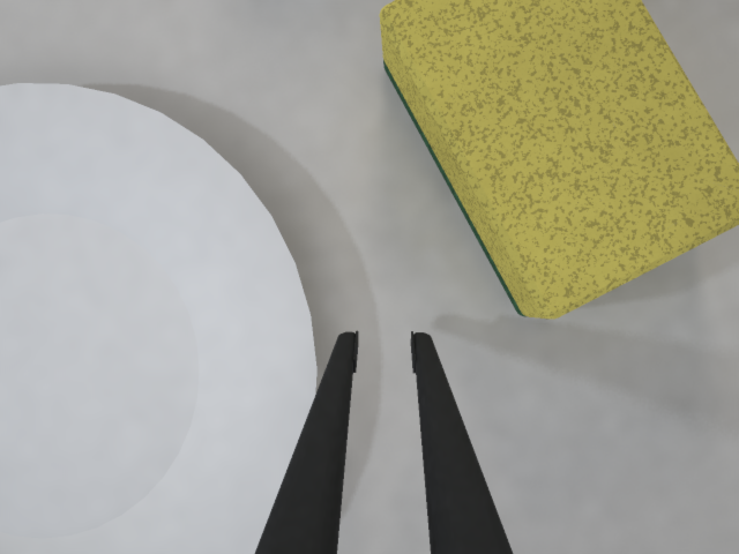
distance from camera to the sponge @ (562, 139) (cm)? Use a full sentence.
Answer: The estimated depth of the sponge @ (562, 139) from the camera is 13.9 cm.
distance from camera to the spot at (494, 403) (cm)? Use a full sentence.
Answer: The estimated depth of the spot at (494, 403) from the camera is 17.0 cm.
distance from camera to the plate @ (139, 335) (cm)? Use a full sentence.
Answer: The estimated depth of the plate @ (139, 335) from the camera is 17.5 cm.
